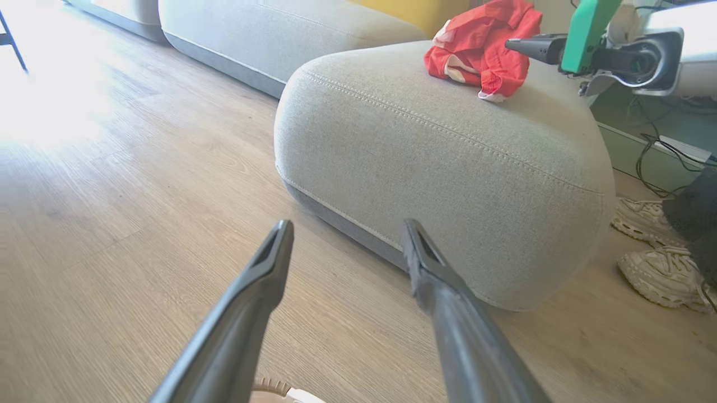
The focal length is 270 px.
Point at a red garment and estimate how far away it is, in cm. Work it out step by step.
Position in the image: (482, 51)
Endpoints: (446, 23), (529, 61)
Span in pixels = sqrt((529 - 446)^2 + (61 - 23)^2) = 91 px
True span: about 13.7 cm
Depth = focal length * true span / span in pixels = 270 * 13.7 / 91 = 40.6 cm
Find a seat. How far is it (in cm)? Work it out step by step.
Position in the image: (437, 157)
Endpoints: (286, 87), (609, 222)
Span in pixels = sqrt((609 - 286)^2 + (222 - 87)^2) = 350 px
True span: about 52.4 cm
Depth = focal length * true span / span in pixels = 270 * 52.4 / 350 = 40.4 cm
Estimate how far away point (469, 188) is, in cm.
37.3
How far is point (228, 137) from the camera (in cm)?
84.9
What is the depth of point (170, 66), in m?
1.164
